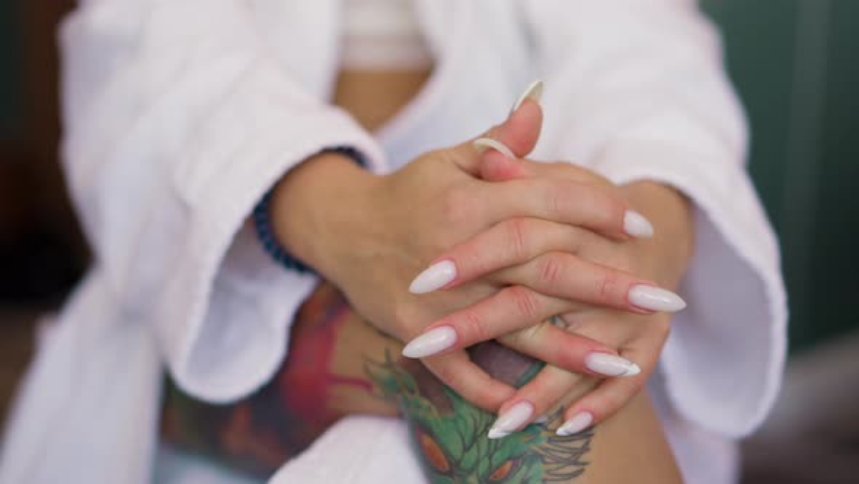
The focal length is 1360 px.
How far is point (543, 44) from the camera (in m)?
0.72
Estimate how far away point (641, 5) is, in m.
0.73
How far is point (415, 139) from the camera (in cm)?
68.9
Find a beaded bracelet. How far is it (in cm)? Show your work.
Position in the image: (267, 225)
Edges: (265, 251), (347, 146)
Size in pixels = √((347 − 265)² + (251 − 146)²) = 133 px
Actual size ≈ 6.0 cm
Distance = focal length × actual size ÷ size in pixels = 1360 × 6.0 ÷ 133 = 61.4 cm
